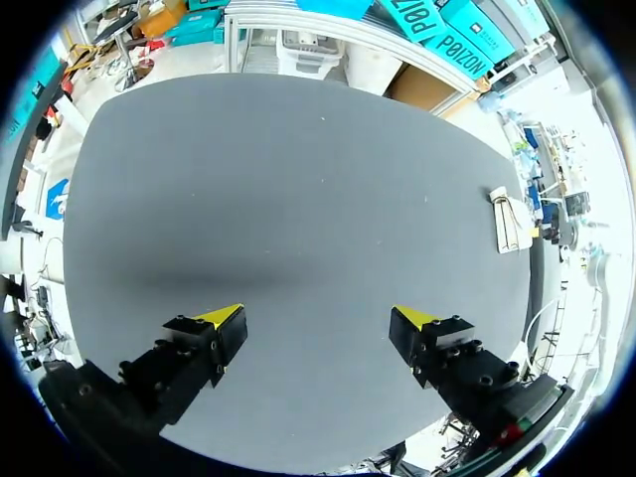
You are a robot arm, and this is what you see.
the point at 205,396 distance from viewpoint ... 18.2 cm.
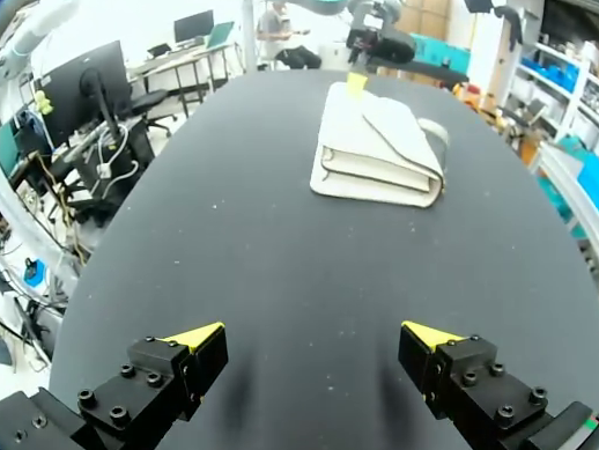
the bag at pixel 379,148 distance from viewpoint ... 22.0 cm.
